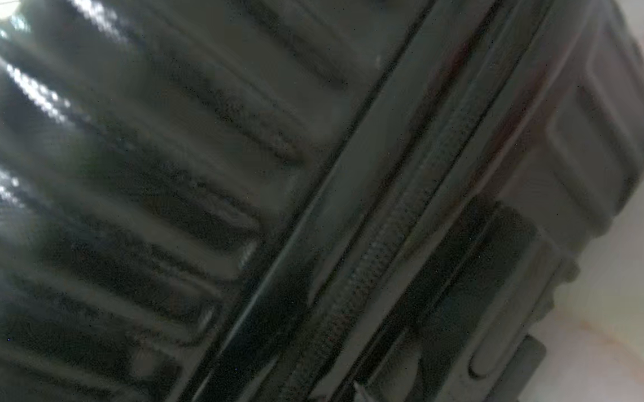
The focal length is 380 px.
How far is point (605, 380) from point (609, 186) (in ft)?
0.223

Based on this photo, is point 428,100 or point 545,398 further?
point 545,398

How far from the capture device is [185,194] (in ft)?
0.263

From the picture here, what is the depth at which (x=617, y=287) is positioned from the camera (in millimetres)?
176

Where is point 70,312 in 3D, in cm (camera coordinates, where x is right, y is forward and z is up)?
(-5.8, 7.8, -2.4)

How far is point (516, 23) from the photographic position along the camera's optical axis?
0.320ft

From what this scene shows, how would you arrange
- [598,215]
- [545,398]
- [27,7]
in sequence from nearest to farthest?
[27,7]
[598,215]
[545,398]

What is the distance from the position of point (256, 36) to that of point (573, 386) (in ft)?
0.561

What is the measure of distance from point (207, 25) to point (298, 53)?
0.020 metres

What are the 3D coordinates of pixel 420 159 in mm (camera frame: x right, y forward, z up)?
(22, 100, 10)

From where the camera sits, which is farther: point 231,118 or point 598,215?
point 598,215

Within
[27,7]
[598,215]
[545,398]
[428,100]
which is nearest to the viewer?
[27,7]

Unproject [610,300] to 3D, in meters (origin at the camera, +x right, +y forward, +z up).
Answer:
(0.107, 0.176, -0.036)

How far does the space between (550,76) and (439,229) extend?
0.141 feet

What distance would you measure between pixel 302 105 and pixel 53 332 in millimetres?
76

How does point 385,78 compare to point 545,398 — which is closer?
point 385,78

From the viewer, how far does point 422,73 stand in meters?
0.093

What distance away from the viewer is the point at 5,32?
68 millimetres

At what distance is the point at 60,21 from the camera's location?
68 mm

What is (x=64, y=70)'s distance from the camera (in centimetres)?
6.8

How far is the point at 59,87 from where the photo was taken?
0.224ft

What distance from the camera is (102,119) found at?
7.0 cm

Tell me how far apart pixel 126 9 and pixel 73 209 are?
0.040 metres
